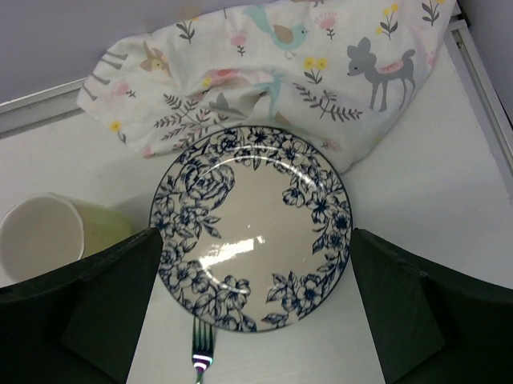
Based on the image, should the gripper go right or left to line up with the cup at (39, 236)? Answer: left
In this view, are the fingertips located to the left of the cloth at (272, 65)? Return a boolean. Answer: True
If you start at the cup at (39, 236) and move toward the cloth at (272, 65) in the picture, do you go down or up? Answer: up
